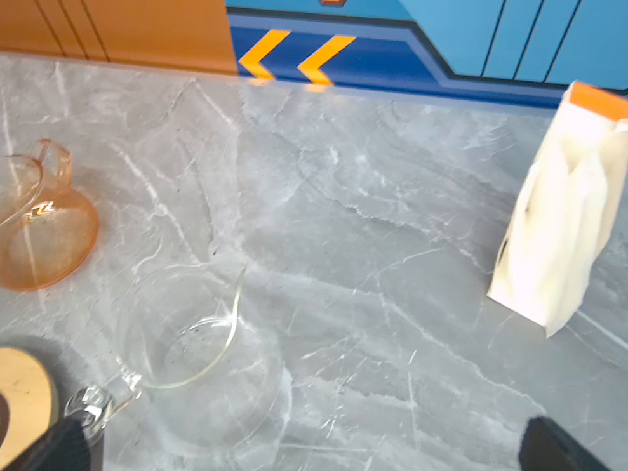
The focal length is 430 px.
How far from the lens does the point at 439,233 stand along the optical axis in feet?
1.384

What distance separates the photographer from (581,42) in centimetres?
46.2

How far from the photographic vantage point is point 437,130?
0.493 meters

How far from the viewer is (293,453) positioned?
1.089ft

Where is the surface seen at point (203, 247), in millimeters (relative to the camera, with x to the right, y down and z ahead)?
(-109, 9, 424)

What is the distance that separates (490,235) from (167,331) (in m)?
0.311

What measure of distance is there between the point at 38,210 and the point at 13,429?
0.213m

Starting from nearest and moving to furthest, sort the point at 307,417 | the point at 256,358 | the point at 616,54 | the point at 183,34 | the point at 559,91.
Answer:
1. the point at 307,417
2. the point at 256,358
3. the point at 616,54
4. the point at 559,91
5. the point at 183,34

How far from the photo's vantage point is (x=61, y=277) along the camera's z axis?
1.337 ft

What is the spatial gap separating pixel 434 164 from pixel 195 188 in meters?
0.262

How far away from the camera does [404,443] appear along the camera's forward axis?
0.332 meters

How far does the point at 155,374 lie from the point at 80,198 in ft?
0.686

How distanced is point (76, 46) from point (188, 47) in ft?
0.596

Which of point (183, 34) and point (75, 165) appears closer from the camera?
point (75, 165)

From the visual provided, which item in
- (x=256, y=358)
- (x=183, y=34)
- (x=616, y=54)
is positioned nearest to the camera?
(x=256, y=358)

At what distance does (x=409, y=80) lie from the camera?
542 millimetres

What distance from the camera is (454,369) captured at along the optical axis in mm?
357

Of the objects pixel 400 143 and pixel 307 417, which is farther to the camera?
pixel 400 143

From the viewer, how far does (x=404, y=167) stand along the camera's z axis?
466 mm

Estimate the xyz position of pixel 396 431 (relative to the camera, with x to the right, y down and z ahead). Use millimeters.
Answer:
(62, 136, 336)

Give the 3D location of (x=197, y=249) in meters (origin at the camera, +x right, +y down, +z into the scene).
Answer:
(-0.115, 0.010, 0.423)

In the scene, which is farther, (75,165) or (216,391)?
(75,165)

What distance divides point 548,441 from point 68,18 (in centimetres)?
69.6
